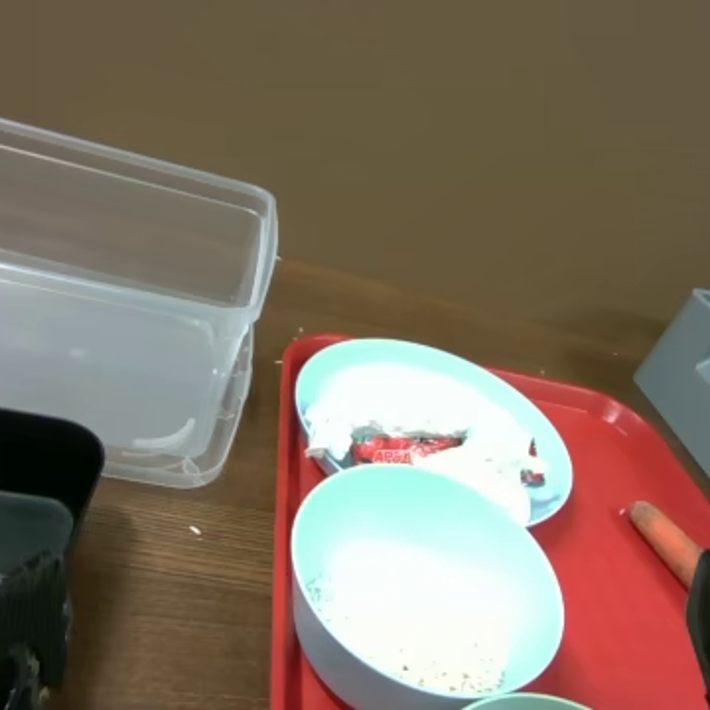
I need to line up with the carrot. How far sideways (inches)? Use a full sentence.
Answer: The TCP must translate sideways to align with the carrot, by 6.9in right.
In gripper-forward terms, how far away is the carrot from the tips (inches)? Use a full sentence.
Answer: In the pointing direction, the distance still to close between the jaws and the carrot is 8.6in.
